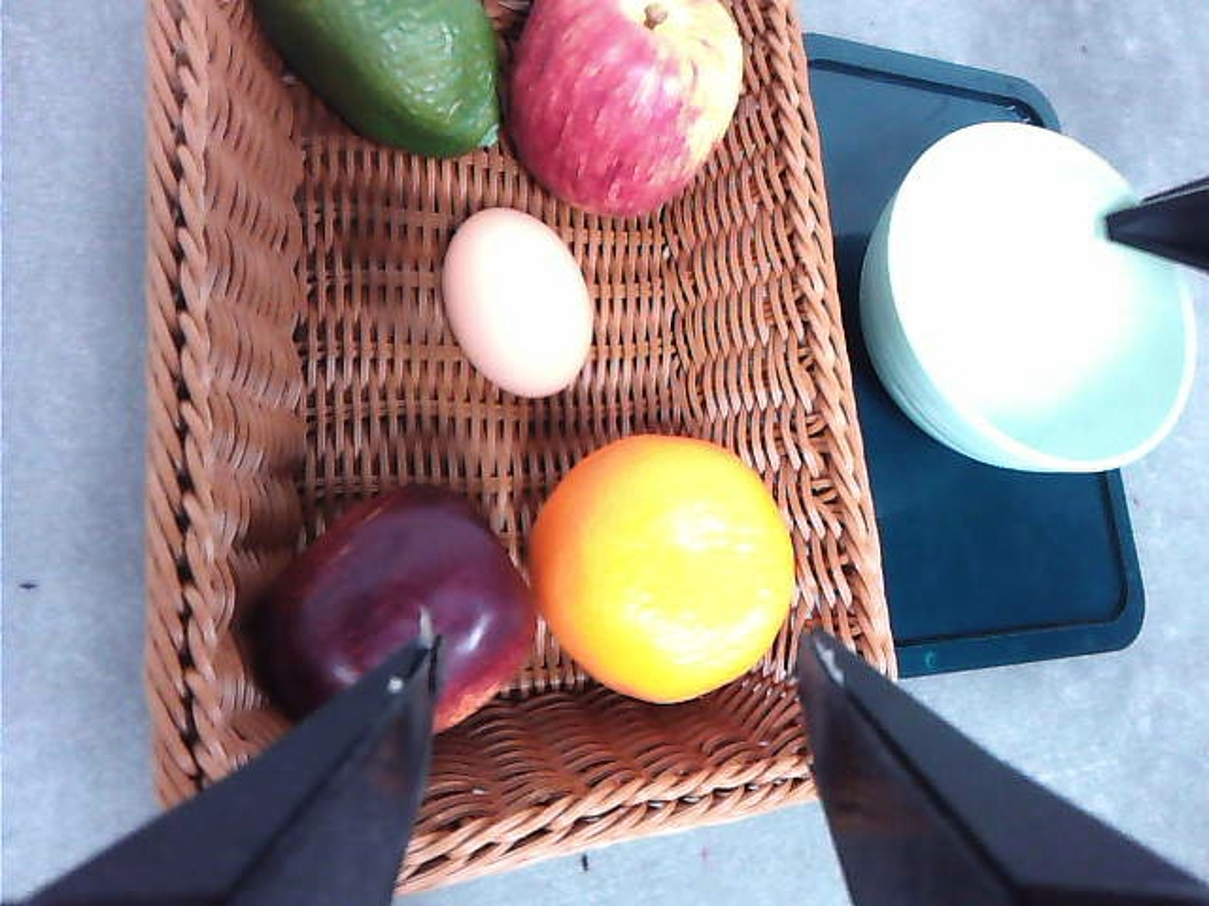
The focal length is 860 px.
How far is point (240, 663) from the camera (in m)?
0.204
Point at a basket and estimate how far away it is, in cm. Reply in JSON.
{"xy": [308, 372], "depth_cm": 26.3}
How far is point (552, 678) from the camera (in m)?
0.276
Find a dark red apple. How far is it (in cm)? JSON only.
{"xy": [408, 552], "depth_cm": 20.7}
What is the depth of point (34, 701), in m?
0.231
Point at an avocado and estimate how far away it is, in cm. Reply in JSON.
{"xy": [405, 67], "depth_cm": 24.6}
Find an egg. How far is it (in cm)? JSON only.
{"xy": [518, 310], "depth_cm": 25.1}
